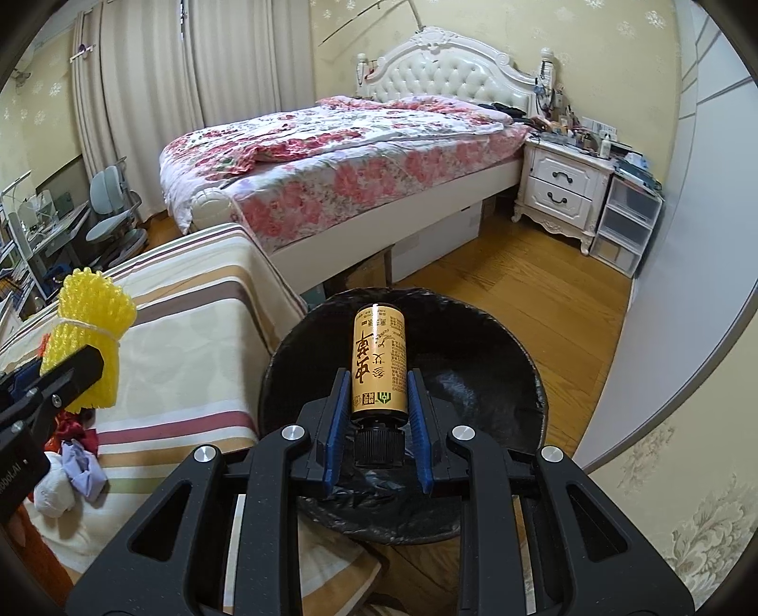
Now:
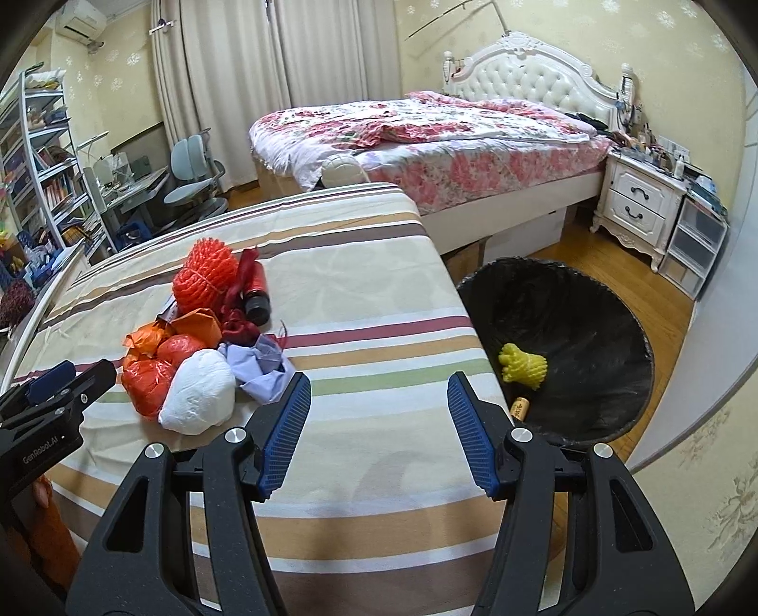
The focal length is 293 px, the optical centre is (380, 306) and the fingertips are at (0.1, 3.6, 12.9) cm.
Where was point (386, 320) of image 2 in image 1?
[166, 418]
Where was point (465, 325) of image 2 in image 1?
[231, 424]
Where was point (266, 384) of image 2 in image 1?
[82, 481]
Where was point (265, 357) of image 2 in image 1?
[79, 459]
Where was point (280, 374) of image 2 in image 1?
[89, 474]
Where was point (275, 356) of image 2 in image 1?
[83, 459]
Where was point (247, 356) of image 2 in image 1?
[70, 456]
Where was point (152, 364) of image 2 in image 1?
out of view
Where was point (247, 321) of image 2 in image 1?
[73, 421]
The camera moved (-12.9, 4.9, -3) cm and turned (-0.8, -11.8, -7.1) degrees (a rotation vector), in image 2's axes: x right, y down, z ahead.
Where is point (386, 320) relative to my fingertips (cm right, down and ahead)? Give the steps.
Match in image 1: (166, 418)
Lens distortion: too large to triangulate
Depth ≈ 21.4 cm
Right of the camera = (x − centre x) × depth / focal length = (386 − 380) × 21.4 / 293 = 0.4 cm
Down from the camera = (y − centre y) × depth / focal length = (320 − 306) × 21.4 / 293 = 1.0 cm
From the fingertips = (right, down, depth) − fingertips = (0.4, 1.0, 21.4) − (0.1, 3.6, 12.9) = (0.3, -2.6, 8.5) cm
Is that point where the fingertips would close? no
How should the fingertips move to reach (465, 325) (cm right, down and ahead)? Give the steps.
Match in image 1: (231, 424)
Lens distortion: too large to triangulate
Depth ≈ 20.7 cm
Right of the camera ≈ 6.2 cm
Down from the camera ≈ 1.4 cm
From the fingertips = (right, down, depth) − fingertips = (6.2, 1.4, 20.7) − (0.1, 3.6, 12.9) = (6.1, -2.2, 7.8) cm
Is that point where the fingertips would close? no
